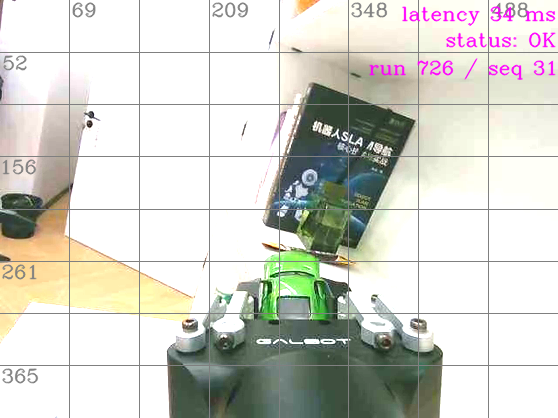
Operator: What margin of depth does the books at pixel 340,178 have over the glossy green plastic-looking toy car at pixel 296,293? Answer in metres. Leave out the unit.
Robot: 0.37
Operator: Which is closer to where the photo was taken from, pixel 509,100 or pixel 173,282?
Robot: pixel 509,100
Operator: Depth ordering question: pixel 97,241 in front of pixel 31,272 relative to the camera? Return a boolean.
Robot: false
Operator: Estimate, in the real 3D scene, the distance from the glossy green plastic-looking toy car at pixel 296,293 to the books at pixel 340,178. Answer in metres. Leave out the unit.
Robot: 0.39
